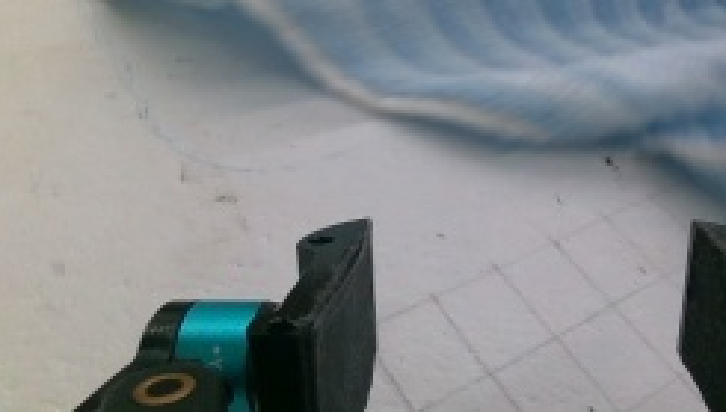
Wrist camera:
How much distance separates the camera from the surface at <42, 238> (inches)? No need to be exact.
It's about 7 inches away.
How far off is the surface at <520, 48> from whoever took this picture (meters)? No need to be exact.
The camera is 0.23 meters from the surface at <520, 48>.
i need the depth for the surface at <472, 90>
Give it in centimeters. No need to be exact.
I'd estimate 21 centimeters.
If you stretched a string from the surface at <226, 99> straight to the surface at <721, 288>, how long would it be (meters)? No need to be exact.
Around 0.16 meters.
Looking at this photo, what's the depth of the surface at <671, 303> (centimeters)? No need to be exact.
It's about 15 centimeters away.
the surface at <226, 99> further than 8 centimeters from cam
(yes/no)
yes
